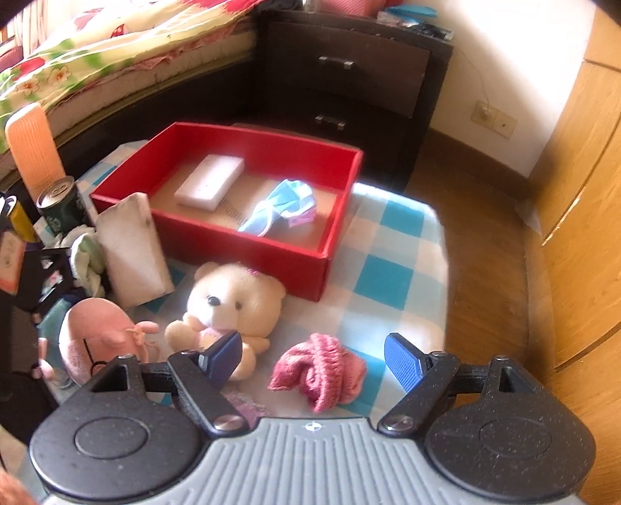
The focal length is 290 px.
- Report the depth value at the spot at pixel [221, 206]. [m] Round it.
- ~0.34 m
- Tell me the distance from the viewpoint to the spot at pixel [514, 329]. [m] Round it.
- ~0.58 m
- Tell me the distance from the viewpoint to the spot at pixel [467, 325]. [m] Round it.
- ~0.57 m
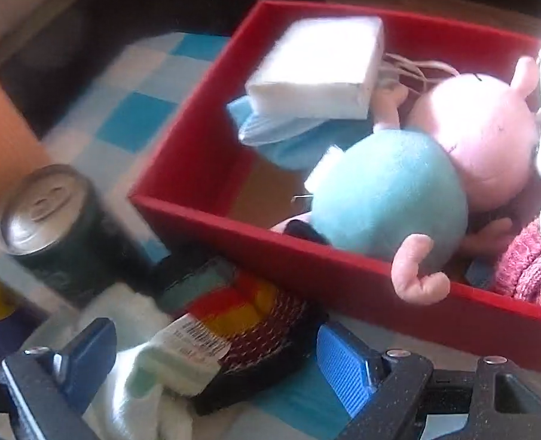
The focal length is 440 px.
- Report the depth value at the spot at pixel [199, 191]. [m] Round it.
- ~0.26 m
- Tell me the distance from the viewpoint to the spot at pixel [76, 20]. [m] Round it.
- ~0.39 m
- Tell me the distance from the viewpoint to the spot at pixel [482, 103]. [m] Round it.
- ~0.19 m
